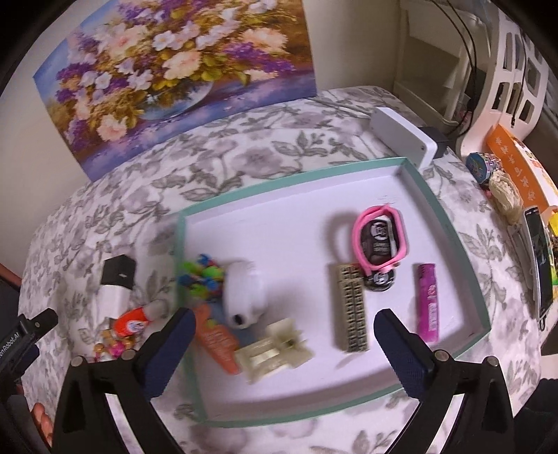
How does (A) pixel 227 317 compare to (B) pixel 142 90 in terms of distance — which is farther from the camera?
(B) pixel 142 90

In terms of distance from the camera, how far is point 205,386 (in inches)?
6.66

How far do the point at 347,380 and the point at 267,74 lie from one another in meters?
0.477

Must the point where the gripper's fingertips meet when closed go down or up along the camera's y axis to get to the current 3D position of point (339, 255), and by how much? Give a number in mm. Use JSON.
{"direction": "up", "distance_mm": 27}

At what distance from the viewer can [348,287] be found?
0.180 m

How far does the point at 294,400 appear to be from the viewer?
15.6cm

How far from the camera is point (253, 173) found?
0.280 meters

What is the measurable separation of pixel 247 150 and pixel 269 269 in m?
0.196

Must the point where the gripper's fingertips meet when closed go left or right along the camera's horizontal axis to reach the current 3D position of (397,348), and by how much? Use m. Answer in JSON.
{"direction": "right", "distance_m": 0.049}

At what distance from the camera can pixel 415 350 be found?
6.6 cm

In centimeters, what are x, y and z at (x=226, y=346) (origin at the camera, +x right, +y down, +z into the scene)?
(-4.8, 8.6, 16.5)

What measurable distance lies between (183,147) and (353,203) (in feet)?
1.037

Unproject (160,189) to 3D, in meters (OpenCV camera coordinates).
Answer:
(-0.191, -0.089, 0.290)

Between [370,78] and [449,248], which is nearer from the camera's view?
[449,248]

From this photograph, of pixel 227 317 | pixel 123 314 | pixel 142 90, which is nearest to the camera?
pixel 227 317

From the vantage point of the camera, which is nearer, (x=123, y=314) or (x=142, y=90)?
(x=123, y=314)

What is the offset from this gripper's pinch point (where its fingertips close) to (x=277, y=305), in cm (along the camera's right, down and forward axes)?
(-0.6, 1.9, 6.8)

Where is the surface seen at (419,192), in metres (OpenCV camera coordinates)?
(0.168, -0.065, 0.221)

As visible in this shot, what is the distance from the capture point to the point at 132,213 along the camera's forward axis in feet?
0.937

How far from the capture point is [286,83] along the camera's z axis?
33.1cm

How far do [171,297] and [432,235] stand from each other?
310 mm

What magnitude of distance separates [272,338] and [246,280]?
50 mm

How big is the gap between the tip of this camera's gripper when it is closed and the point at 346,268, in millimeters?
83

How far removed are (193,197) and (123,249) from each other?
13.5 cm

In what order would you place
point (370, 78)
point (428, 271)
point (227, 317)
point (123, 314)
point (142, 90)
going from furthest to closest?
point (370, 78), point (142, 90), point (123, 314), point (428, 271), point (227, 317)

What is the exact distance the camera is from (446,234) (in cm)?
18.8

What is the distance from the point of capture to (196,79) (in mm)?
287
